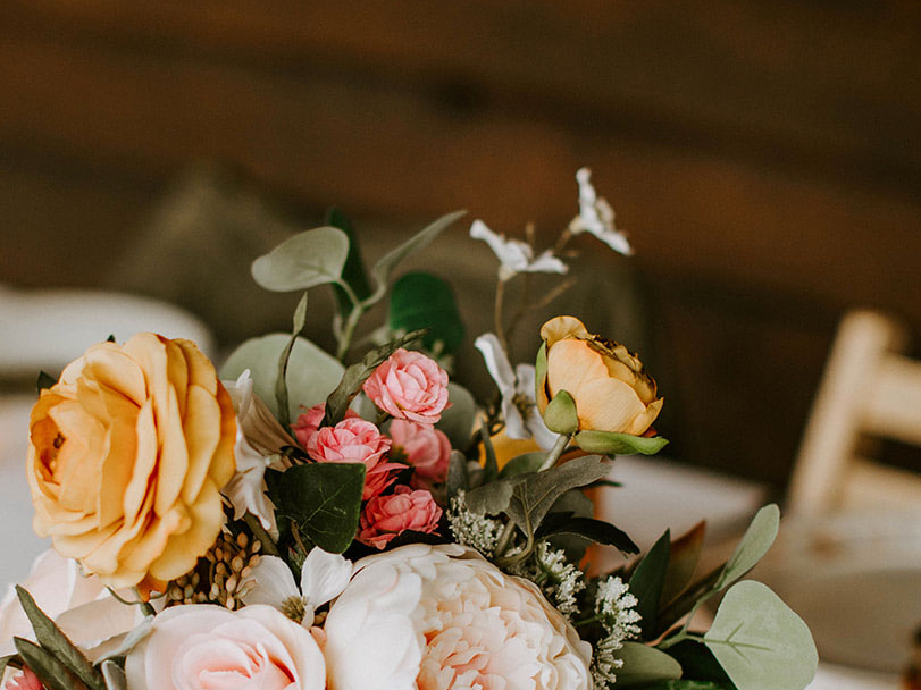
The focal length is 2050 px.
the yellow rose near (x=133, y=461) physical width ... 94 millimetres
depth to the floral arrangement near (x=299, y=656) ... 761 millimetres
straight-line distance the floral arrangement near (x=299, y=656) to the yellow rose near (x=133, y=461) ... 95 millimetres
